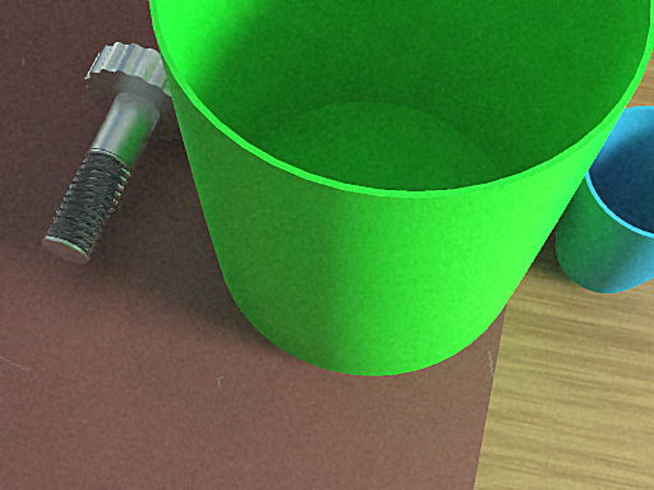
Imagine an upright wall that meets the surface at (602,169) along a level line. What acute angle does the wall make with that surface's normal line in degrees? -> 83 degrees
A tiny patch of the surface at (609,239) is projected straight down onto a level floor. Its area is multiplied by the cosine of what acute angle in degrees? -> 88 degrees
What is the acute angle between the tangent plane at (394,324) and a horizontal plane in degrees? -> 89 degrees
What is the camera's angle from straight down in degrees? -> 25 degrees
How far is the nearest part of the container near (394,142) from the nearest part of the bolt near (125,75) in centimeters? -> 1.8 cm
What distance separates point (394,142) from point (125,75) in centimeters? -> 11.8 cm
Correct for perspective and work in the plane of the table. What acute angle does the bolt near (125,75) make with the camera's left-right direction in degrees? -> 72 degrees
